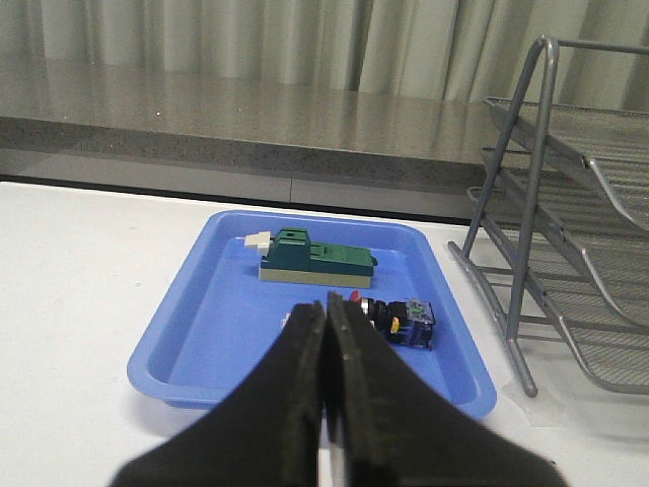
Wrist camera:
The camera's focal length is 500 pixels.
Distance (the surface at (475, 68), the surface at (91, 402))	116.9 centimetres
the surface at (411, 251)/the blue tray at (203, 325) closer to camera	The blue tray at (203, 325)
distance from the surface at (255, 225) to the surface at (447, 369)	30.1 centimetres
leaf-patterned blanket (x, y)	Not in frame
